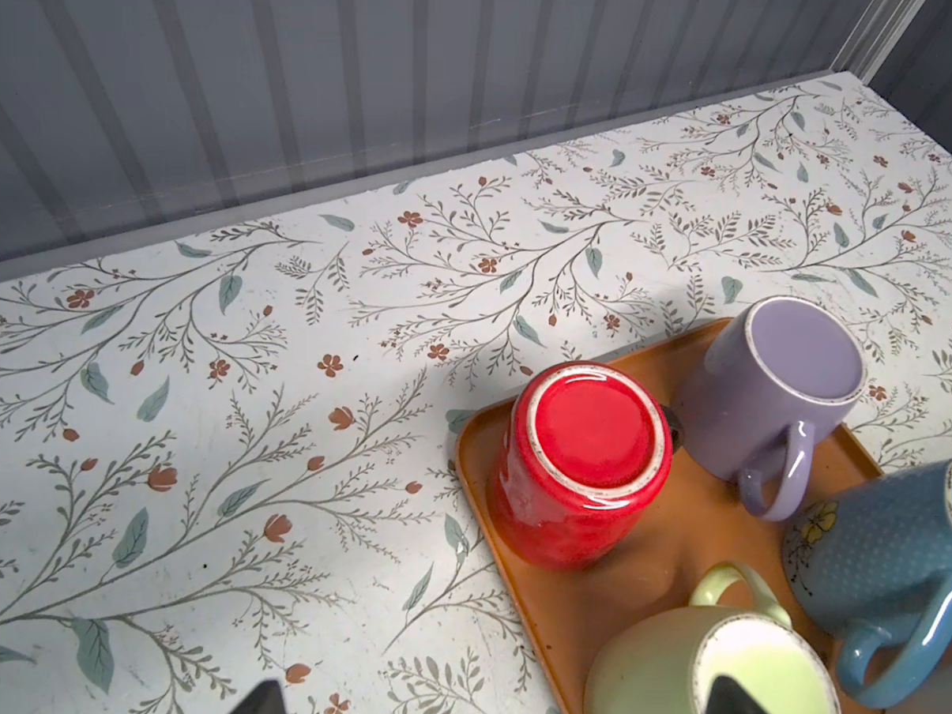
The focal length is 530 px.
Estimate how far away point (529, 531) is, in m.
0.284
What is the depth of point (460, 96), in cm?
47.1
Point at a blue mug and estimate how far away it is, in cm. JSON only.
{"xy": [907, 554], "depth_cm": 25.9}
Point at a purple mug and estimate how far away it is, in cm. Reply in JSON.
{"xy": [770, 392], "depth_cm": 29.4}
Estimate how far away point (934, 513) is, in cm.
24.9
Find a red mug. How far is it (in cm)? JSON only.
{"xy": [581, 471], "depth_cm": 25.1}
